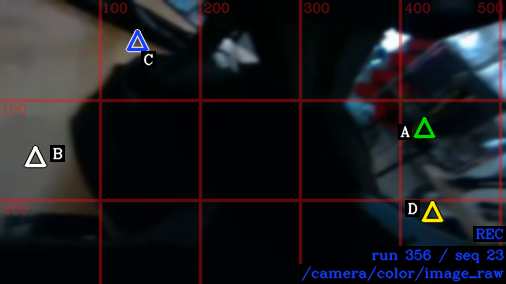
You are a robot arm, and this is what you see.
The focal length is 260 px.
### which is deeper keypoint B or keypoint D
keypoint D

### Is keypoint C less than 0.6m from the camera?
yes

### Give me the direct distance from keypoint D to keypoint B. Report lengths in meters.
3.00

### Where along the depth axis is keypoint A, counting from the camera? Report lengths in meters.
2.06

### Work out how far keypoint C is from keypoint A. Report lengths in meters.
2.25

